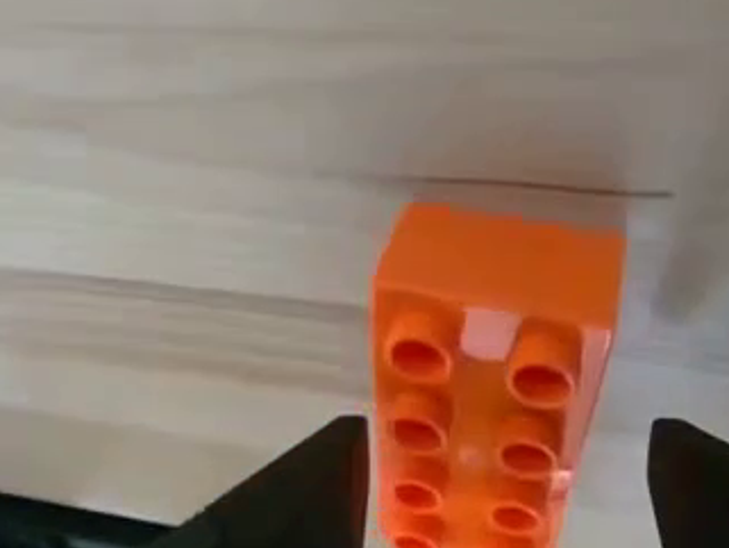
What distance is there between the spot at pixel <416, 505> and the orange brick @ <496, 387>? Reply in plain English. A straight line from the spot at pixel <416, 505> to the orange brick @ <496, 387> would be 1.2 in long.
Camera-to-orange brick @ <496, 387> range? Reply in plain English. The camera's distance to the orange brick @ <496, 387> comes out to 3.8 in.
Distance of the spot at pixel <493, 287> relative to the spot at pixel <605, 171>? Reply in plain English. The real-world distance between the spot at pixel <605, 171> and the spot at pixel <493, 287> is approximately 0.8 in.
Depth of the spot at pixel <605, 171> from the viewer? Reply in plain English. From the viewpoint of this photo, the spot at pixel <605, 171> is 3.7 in away.
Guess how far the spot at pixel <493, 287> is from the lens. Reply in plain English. The camera sees the spot at pixel <493, 287> at a depth of 3.7 in.
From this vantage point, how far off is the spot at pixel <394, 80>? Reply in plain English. The camera's distance to the spot at pixel <394, 80> comes out to 3.8 in.
